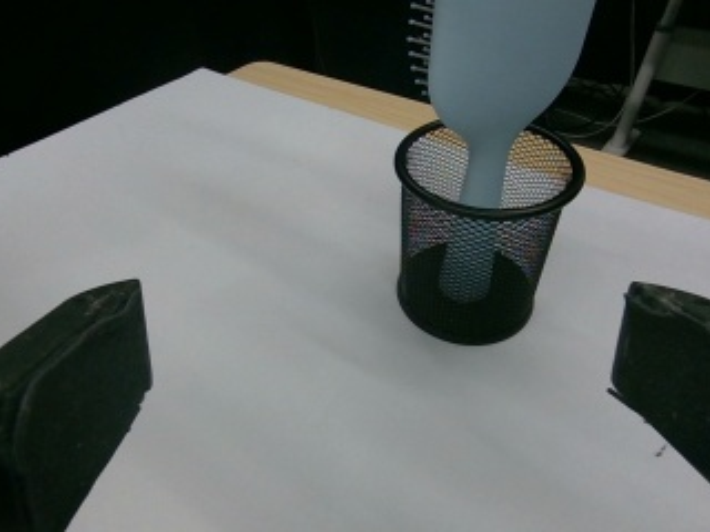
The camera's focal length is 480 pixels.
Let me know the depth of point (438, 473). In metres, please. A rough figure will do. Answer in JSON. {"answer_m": 0.23}
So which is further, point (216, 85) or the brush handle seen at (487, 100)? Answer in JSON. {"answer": "point (216, 85)"}
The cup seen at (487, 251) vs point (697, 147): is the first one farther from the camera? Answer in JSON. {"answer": false}
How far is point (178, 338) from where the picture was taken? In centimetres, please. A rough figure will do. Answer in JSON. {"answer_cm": 28}
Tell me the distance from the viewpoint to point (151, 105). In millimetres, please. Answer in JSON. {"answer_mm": 505}
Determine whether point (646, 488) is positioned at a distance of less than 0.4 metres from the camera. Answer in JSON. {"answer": true}
